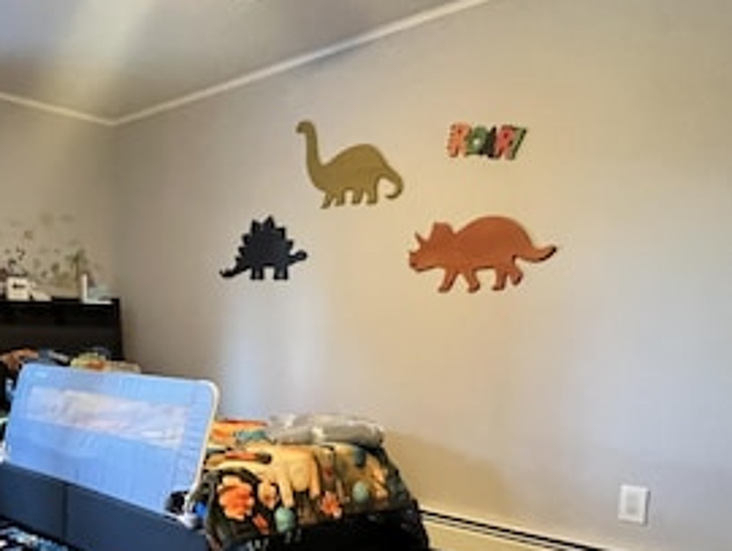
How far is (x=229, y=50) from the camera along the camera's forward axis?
3.62m

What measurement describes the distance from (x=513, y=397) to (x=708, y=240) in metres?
0.82

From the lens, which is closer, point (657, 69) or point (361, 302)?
point (657, 69)

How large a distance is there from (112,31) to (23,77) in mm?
802

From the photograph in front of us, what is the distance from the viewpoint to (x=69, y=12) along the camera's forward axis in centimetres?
306

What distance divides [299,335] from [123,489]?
1345 millimetres

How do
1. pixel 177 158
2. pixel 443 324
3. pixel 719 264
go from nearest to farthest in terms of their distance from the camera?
pixel 719 264
pixel 443 324
pixel 177 158

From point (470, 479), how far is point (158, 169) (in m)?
2.58

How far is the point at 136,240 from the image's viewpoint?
14.5 ft

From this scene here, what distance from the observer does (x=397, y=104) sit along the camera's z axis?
3450mm

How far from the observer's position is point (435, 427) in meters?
3.18

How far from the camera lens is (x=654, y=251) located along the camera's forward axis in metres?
2.83

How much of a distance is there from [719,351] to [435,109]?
1.43 m

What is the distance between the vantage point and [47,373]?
3.10 metres

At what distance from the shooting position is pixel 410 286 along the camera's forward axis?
10.9ft

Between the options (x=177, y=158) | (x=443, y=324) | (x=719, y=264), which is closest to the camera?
(x=719, y=264)

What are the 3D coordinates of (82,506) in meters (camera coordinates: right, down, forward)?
(-1.14, 0.92, 2.63)

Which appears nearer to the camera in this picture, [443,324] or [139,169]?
[443,324]

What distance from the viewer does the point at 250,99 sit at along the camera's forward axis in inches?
156

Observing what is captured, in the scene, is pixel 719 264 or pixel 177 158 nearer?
pixel 719 264

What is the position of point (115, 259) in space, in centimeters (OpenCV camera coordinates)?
(-163, -11, 451)

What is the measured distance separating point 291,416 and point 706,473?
1.64 meters

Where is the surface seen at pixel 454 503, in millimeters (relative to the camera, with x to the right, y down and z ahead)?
(349, 972, 3102)
